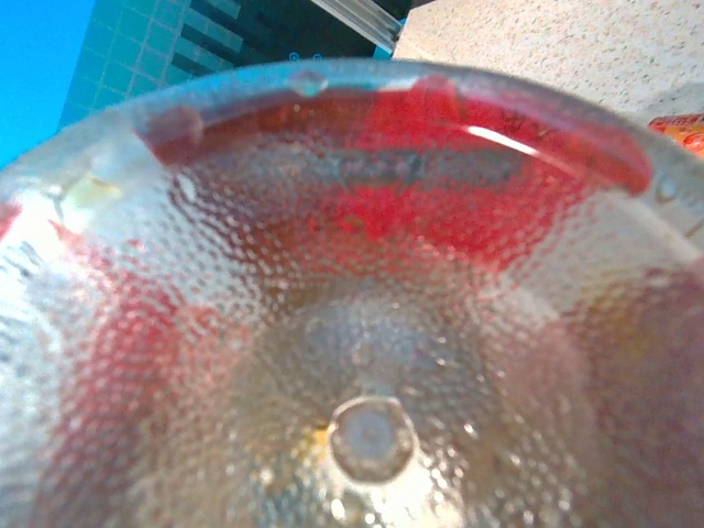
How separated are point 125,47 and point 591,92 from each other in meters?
0.591

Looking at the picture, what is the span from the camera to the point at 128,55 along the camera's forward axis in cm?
59.7

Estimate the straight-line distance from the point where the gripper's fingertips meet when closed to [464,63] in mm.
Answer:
572

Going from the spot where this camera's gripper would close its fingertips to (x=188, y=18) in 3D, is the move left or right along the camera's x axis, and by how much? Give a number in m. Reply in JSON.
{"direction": "left", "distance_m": 0.242}

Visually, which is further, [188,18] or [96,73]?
[188,18]

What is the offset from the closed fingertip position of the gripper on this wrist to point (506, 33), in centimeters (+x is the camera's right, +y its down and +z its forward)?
(18.1, -31.5, 41.6)

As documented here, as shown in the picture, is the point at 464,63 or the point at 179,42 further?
the point at 179,42

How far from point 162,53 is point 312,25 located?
0.247 meters

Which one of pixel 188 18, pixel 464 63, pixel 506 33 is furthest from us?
pixel 188 18

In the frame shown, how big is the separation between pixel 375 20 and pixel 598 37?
0.437 meters

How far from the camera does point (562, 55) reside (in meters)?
0.437

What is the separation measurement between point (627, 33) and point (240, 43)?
52.5cm

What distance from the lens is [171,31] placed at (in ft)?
2.016

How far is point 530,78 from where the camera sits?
0.462 m

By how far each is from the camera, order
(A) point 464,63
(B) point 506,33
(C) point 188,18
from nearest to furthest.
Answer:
(B) point 506,33, (A) point 464,63, (C) point 188,18

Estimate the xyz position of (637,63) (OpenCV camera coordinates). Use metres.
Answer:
(0.248, -0.179, 0.372)

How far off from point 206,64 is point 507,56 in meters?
0.434

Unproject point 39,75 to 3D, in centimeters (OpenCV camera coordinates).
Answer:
(-40.9, -25.1, 55.4)

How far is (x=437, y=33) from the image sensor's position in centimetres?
62.1

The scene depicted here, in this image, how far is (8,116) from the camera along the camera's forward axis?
21.60 inches

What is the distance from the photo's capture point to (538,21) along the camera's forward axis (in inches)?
18.66

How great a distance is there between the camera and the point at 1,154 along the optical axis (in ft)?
1.816

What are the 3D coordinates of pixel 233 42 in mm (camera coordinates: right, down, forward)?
(-185, -349, 659)

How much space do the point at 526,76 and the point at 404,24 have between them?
31.7 centimetres

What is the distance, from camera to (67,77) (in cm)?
56.9
